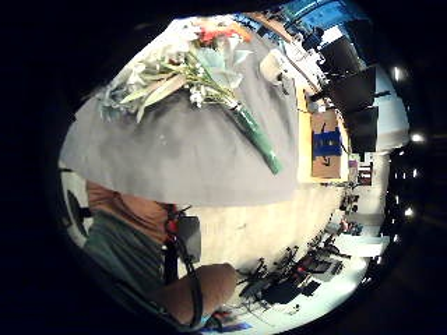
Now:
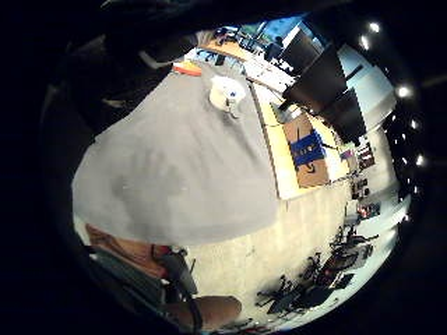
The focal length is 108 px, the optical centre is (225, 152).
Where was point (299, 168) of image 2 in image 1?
[316, 158]
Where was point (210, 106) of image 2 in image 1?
[259, 74]
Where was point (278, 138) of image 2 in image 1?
[305, 125]
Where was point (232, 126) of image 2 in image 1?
[278, 100]
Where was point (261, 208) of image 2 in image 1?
[285, 183]
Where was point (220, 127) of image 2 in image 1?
[266, 97]
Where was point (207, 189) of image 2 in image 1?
[249, 152]
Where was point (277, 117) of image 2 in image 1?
[307, 106]
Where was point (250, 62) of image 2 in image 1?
[291, 44]
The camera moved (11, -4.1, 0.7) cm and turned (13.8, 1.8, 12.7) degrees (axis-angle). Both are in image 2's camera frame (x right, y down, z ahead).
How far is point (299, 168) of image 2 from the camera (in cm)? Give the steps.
Same point in image 1: (316, 158)
Lens distortion: too large to triangulate
Depth ≈ 47.6 cm
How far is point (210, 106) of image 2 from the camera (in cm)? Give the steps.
Same point in image 1: (259, 74)
Lens distortion: too large to triangulate
Depth ≈ 37.8 cm
